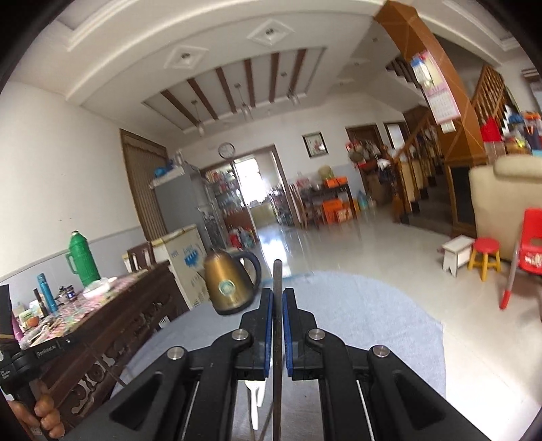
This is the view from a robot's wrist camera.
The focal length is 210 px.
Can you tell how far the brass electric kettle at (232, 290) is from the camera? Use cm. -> 66.7
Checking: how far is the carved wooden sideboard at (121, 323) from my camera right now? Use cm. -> 53.6
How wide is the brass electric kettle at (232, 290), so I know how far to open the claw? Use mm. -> 199
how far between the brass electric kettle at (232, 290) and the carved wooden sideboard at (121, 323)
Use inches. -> 17.1
